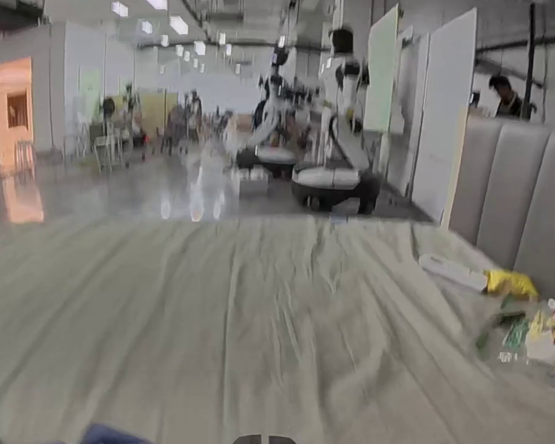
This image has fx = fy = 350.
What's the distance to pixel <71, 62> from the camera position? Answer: 5.70 meters
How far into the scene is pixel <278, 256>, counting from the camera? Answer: 0.68 meters
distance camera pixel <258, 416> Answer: 0.29 meters
